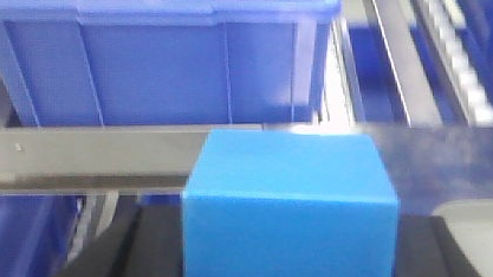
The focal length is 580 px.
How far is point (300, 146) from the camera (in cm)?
11.2
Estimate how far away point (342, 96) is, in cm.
71.3
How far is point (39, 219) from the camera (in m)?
1.037
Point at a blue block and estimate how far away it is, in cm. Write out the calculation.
Pixel: (291, 214)
Edges: (184, 251), (392, 256)
Size in pixels = √((392 − 184)² + (256 − 251)²) = 208 px
Real size ≈ 3.5 cm
Depth = focal length × real size ÷ size in pixels = 580 × 3.5 ÷ 208 = 9.8 cm
